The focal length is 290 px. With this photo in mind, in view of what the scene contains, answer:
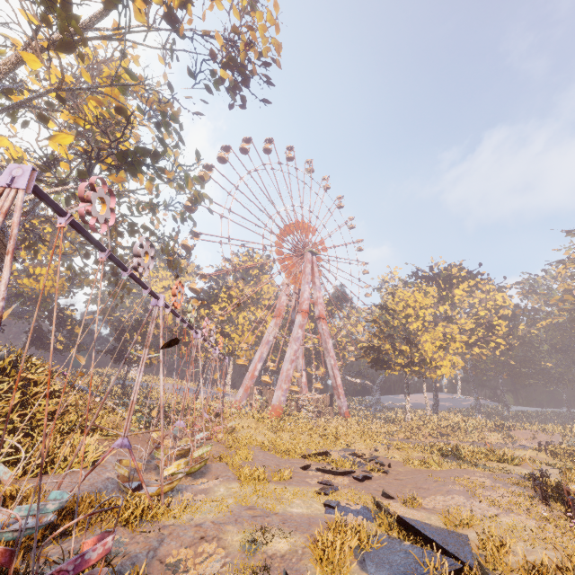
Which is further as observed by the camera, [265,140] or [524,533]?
[265,140]

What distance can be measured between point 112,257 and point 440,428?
1805 inches

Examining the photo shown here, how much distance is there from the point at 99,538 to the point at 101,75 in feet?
72.8

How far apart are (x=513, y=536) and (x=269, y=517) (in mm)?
6707

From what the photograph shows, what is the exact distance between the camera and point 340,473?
44.2 ft

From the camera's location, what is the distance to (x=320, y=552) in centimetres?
609

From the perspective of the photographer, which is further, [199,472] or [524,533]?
[199,472]

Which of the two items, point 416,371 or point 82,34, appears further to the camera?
point 416,371

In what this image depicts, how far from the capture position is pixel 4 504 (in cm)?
732

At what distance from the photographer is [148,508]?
7719 mm

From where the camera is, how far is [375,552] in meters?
6.70

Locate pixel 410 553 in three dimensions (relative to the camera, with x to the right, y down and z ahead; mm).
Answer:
(2756, 5986, 6461)

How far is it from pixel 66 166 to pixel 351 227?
5525 cm

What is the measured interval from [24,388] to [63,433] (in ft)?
8.40

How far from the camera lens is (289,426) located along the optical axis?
28.0 m

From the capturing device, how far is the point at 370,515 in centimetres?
896

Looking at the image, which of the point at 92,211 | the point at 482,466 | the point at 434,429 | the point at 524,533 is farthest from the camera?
the point at 434,429

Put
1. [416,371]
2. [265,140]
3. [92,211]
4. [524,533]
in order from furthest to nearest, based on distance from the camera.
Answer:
[265,140] > [416,371] > [524,533] > [92,211]

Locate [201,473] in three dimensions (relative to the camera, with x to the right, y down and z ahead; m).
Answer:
(-3.78, 8.22, 12.68)

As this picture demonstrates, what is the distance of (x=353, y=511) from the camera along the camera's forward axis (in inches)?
359

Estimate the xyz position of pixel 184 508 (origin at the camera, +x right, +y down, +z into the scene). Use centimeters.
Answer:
(-292, 628, 815)

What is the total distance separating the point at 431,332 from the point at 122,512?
146ft

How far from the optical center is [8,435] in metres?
10.8
